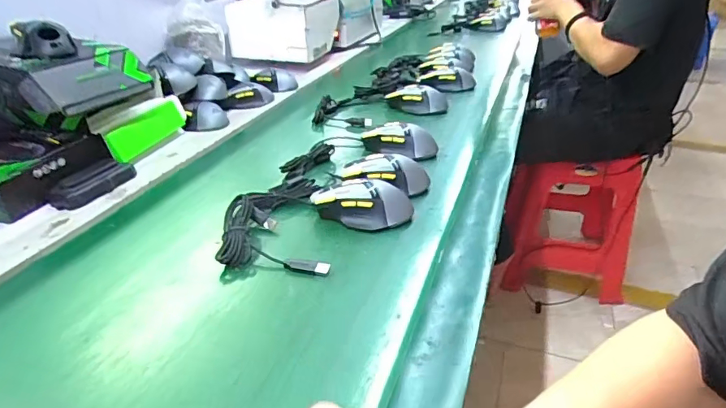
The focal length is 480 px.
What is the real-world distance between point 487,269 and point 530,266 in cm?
109.1

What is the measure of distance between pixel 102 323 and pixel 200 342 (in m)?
0.090

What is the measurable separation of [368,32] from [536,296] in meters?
0.933

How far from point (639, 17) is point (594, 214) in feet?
2.600

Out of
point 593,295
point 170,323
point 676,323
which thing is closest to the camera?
point 676,323

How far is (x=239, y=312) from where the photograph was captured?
44.0 centimetres

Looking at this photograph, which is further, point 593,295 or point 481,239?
point 593,295

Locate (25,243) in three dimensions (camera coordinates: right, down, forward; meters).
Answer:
(-0.365, 0.043, 0.521)

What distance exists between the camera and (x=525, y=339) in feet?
4.461

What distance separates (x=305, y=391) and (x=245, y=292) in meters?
0.132

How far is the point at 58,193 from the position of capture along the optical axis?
577mm

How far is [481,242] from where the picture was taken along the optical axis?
518 millimetres

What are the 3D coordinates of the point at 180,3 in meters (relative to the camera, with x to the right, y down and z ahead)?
(-0.360, -0.395, 0.951)

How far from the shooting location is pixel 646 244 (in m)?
1.985

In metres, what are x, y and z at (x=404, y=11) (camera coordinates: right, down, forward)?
(0.147, -0.675, 1.693)

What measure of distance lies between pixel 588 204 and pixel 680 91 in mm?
539

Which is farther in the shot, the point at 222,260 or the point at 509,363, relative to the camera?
the point at 509,363

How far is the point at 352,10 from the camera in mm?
1250

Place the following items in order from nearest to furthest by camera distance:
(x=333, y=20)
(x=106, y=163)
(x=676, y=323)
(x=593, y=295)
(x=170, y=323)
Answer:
(x=676, y=323) < (x=170, y=323) < (x=106, y=163) < (x=333, y=20) < (x=593, y=295)

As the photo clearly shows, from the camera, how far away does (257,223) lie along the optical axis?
551 mm

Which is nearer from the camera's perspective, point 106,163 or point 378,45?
point 106,163

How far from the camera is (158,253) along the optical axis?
20.35 inches

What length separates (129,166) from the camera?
644 mm
